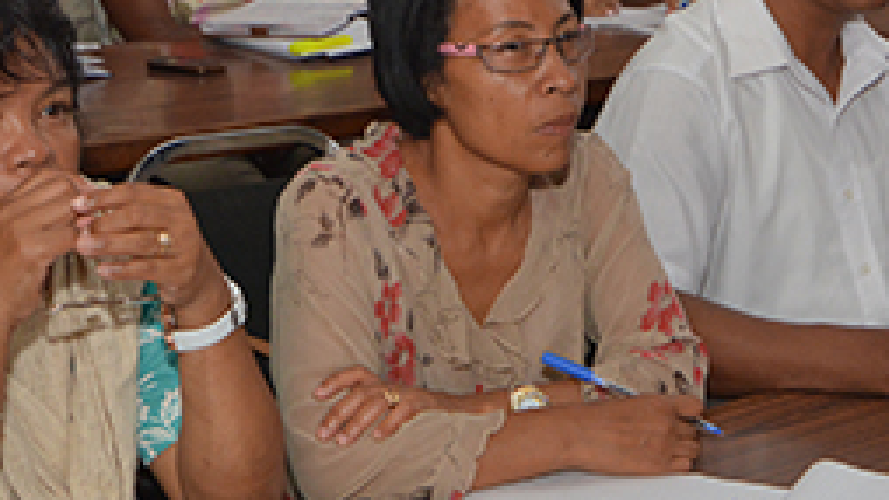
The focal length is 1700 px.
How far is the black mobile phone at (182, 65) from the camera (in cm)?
275.8
